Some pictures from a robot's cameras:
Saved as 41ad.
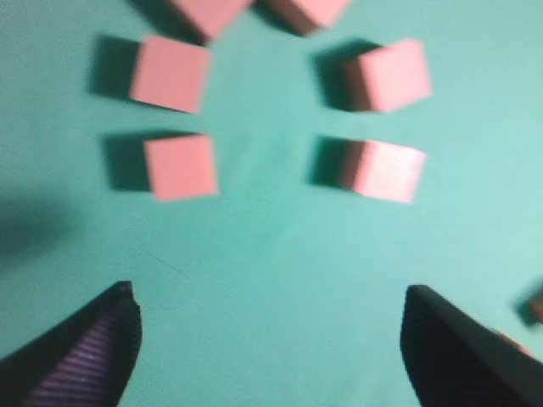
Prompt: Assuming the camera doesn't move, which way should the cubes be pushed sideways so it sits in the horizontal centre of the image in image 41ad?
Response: right

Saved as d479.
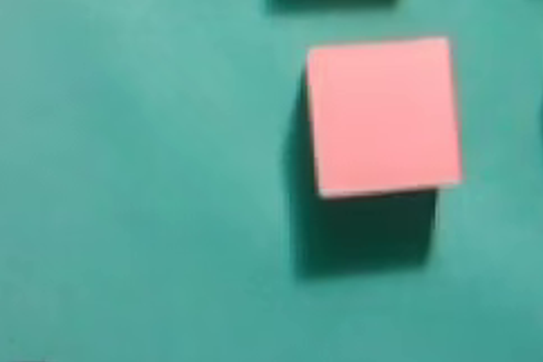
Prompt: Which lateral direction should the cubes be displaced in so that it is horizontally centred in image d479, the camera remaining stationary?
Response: left

